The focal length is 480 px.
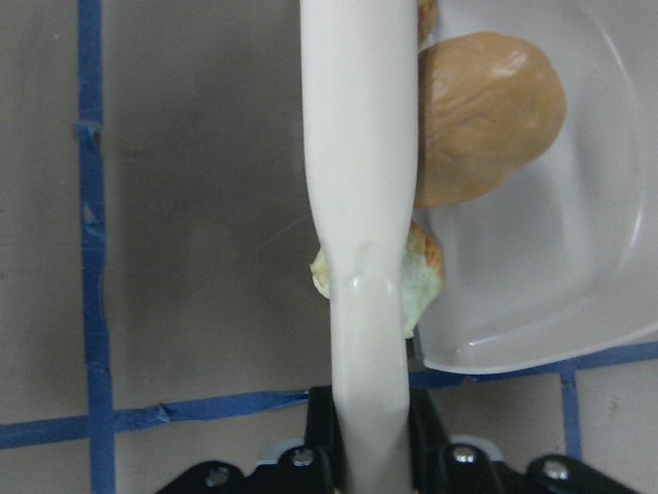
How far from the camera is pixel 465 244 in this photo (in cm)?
25.2

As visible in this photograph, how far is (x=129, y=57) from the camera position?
0.22m

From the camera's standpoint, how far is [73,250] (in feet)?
0.69

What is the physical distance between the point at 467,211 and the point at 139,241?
0.16 m

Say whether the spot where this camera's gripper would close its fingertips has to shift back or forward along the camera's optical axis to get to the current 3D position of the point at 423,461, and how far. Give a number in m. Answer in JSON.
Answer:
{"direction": "back", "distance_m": 0.029}

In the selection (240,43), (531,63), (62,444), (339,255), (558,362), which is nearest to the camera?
(339,255)

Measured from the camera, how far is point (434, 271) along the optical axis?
0.20 metres

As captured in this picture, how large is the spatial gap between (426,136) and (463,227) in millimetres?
86

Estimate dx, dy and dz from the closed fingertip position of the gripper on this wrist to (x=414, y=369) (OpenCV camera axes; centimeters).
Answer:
(3.0, 0.4, 8.2)

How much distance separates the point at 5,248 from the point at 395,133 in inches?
6.82

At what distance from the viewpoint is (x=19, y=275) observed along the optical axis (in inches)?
8.04

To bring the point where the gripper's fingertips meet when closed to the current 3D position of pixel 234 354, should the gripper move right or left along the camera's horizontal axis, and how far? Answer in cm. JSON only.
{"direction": "left", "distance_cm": 5.8}

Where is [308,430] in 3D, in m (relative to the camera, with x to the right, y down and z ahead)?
(-0.006, 0.049, 0.129)

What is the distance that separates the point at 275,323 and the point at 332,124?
11.4 cm

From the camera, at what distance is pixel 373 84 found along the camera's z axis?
0.14 meters

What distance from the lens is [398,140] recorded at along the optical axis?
0.478 ft

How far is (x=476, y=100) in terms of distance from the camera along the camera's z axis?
177 mm

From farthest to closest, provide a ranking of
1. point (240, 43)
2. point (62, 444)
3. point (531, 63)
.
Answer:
point (240, 43) > point (62, 444) > point (531, 63)

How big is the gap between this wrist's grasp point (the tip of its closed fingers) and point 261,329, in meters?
0.08

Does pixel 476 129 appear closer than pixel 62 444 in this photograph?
Yes

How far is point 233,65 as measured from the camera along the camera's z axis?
0.753ft

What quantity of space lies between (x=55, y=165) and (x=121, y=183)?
0.03 metres

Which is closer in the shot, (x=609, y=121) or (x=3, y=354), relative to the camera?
(x=3, y=354)

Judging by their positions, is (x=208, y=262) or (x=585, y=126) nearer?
(x=208, y=262)

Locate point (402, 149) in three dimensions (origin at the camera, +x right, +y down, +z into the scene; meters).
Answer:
(0.022, -0.030, 0.146)

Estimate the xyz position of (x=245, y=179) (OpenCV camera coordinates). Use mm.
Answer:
(-41, -33, 228)

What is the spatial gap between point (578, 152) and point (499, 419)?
0.15 m
